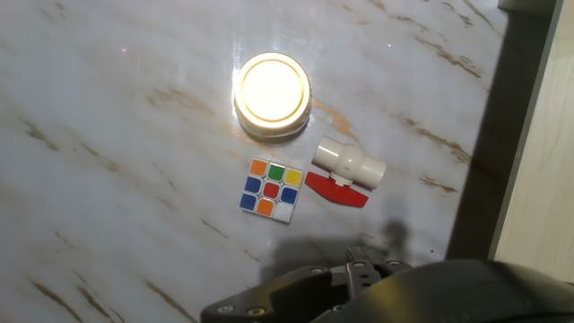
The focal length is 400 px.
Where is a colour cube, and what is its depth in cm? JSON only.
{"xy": [273, 182], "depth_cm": 40.9}
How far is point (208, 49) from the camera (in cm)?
45.9
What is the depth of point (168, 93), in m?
0.458
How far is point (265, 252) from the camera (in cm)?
46.4
